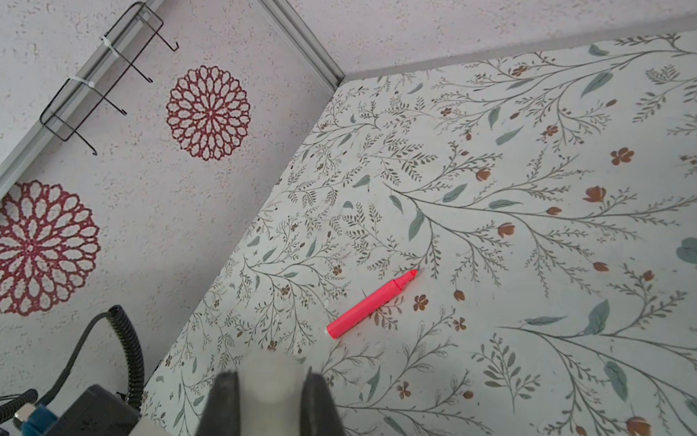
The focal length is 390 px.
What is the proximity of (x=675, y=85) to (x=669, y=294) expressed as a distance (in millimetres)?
186

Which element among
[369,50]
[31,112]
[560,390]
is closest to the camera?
[560,390]

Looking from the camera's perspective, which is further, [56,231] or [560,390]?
[56,231]

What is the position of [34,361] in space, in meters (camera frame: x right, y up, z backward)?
(-0.525, -0.229, -0.597)

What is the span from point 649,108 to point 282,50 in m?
0.603

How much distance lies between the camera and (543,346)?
35.0 cm

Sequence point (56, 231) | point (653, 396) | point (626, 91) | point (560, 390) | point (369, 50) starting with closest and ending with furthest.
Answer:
1. point (653, 396)
2. point (560, 390)
3. point (626, 91)
4. point (56, 231)
5. point (369, 50)

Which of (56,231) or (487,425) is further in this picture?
(56,231)

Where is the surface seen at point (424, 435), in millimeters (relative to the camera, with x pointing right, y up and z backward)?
(58, -166, -364)

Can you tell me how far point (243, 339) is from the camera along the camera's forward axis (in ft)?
1.844

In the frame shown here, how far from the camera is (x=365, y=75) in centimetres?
76.7

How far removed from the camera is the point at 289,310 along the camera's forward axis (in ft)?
1.766

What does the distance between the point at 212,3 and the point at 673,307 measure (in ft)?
2.383

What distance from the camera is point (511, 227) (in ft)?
1.363

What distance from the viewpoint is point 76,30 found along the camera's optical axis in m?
0.540

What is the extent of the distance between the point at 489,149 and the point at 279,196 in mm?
369

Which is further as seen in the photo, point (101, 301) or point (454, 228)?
point (101, 301)

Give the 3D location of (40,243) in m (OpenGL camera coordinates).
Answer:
(-0.504, -0.042, -0.568)

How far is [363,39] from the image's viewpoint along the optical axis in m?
0.723

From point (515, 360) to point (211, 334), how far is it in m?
0.436

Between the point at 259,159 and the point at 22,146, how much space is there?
0.422m

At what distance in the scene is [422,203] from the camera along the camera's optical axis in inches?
19.66

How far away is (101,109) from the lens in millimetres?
584
